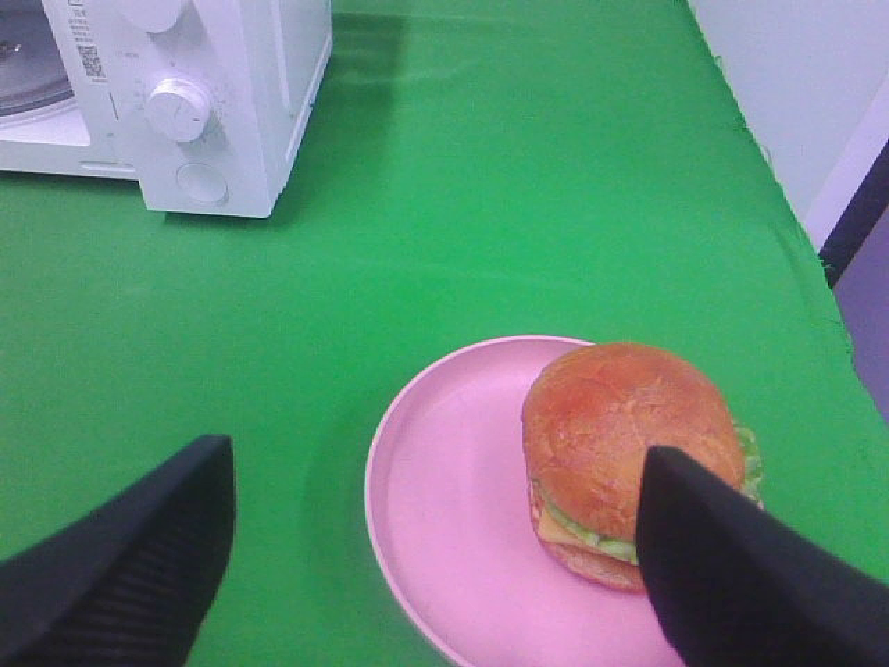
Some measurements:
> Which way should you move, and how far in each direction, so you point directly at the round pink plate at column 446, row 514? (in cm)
0.5 centimeters right, then 16.5 centimeters down.
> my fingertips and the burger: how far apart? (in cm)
Around 20.6 centimeters.
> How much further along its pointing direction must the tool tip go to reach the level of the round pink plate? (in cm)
Around 20.8 centimeters.
